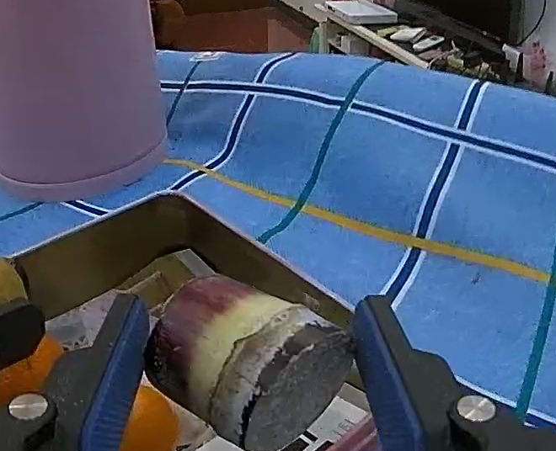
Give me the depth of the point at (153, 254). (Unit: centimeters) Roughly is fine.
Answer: approx. 26 centimeters
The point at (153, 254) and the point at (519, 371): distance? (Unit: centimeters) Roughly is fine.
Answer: approx. 18 centimeters
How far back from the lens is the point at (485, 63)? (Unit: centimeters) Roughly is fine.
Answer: approx. 152 centimeters
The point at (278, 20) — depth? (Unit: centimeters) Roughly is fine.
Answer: approx. 382 centimeters
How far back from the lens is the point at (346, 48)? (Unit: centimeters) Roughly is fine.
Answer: approx. 220 centimeters
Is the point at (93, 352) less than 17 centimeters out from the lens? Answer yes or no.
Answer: yes
